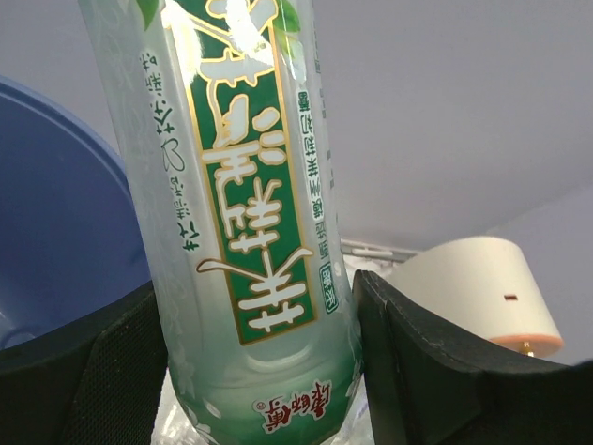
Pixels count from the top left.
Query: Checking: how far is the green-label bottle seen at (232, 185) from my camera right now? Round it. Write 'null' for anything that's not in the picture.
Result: 9 centimetres
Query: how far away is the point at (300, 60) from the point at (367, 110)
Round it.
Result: 43 centimetres
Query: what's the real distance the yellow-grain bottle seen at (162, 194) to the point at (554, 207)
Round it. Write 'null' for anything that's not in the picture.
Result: null
